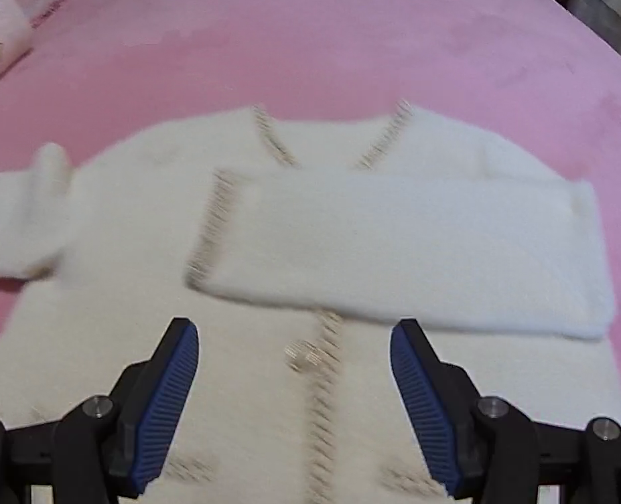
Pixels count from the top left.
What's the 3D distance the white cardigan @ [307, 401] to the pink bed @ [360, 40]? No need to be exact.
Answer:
About 61 cm, straight-line.
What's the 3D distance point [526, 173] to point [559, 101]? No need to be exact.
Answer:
About 23 cm, straight-line.
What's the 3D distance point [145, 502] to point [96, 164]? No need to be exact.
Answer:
About 38 cm, straight-line.
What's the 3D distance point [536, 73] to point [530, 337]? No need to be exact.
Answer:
About 51 cm, straight-line.
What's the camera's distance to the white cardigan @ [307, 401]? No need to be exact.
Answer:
The depth is 27 cm.
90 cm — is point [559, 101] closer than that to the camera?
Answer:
Yes
